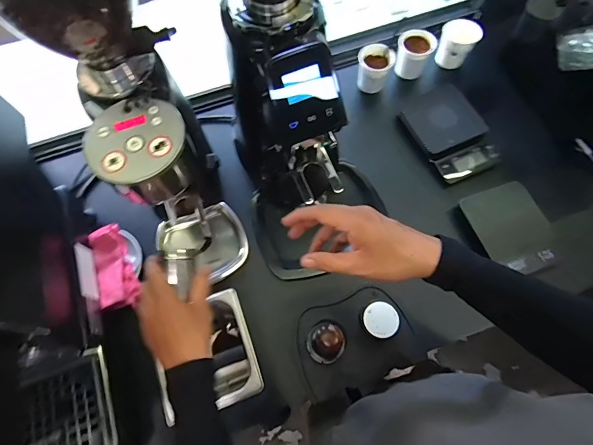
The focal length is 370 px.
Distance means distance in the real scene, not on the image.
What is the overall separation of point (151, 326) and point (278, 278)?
0.812 ft

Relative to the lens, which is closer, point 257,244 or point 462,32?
point 257,244

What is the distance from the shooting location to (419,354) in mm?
625

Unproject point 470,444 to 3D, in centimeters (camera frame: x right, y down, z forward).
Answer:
(13.8, 17.7, 30.4)

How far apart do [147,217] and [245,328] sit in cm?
32.5

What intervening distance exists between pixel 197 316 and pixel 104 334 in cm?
23.8

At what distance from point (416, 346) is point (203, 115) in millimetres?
602

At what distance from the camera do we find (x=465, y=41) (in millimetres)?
759

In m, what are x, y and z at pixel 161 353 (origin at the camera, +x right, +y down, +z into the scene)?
(-0.171, 0.166, 0.461)

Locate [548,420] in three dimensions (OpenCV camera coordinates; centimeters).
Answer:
(18.9, 14.8, 28.9)

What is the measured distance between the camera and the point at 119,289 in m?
0.624

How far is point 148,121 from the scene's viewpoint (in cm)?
44.2

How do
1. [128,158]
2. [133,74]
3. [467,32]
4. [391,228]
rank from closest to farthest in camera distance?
1. [391,228]
2. [128,158]
3. [133,74]
4. [467,32]

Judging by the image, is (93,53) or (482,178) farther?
(482,178)

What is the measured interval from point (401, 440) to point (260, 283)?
0.355 meters

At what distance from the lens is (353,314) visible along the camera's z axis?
630 mm

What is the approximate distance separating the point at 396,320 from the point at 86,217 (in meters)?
0.603

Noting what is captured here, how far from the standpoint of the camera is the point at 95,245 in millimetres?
652

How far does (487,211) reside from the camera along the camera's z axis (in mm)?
667

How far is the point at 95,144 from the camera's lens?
0.432 metres

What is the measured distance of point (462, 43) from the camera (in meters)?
0.764

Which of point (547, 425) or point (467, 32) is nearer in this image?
point (547, 425)

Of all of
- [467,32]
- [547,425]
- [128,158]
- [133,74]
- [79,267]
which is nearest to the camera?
[547,425]
